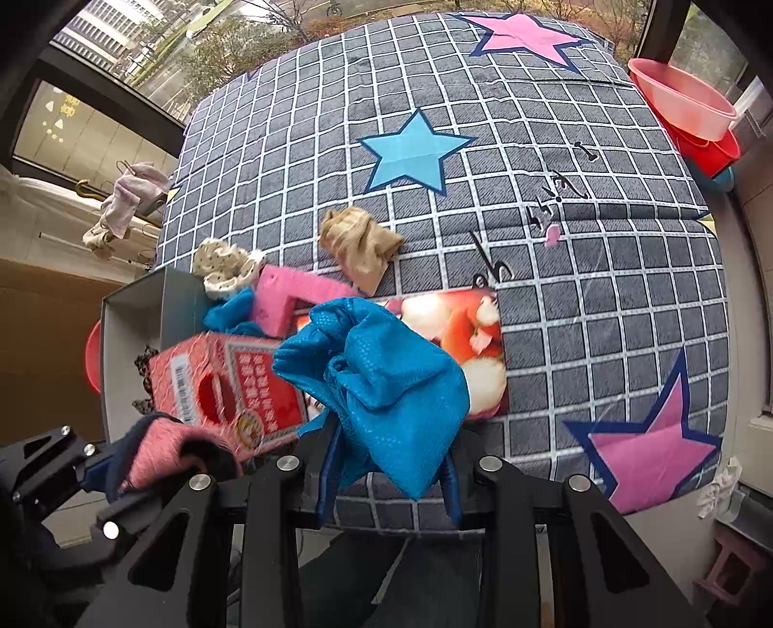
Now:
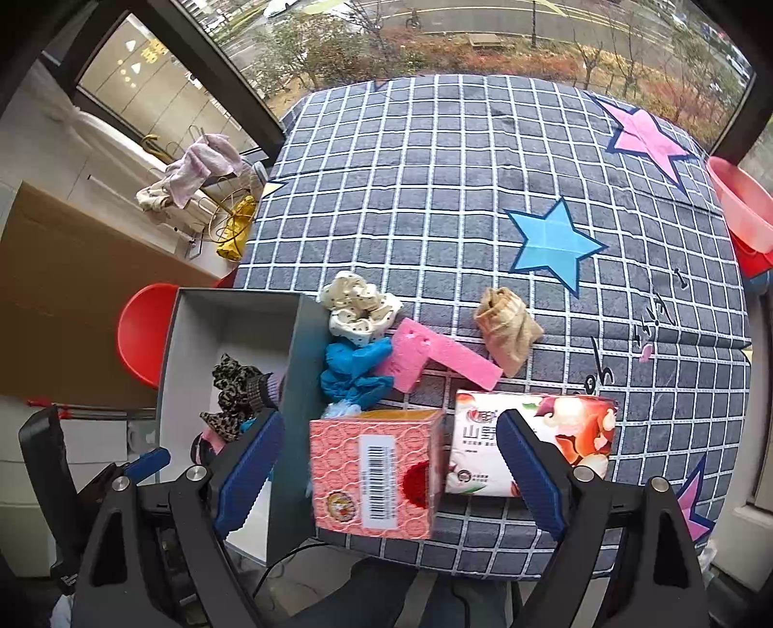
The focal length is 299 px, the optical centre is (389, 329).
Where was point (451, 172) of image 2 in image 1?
[307, 125]
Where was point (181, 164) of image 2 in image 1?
[113, 198]
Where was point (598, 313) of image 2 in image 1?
[473, 204]
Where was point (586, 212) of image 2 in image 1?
[447, 113]
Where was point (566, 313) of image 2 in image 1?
[433, 214]
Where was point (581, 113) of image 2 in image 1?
[442, 32]
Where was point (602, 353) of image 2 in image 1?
[488, 246]
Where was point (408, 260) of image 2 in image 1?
[272, 214]
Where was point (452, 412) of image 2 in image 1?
hidden
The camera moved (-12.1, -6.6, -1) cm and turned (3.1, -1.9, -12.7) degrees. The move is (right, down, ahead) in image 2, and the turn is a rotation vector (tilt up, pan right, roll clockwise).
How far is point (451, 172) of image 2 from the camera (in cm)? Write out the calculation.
In image 1: (307, 125)
Lens distortion: too large to triangulate
Estimated depth: about 35.0 cm
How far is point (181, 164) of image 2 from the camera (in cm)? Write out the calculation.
In image 1: (113, 198)
Lens distortion: too large to triangulate
Estimated depth: about 60.0 cm
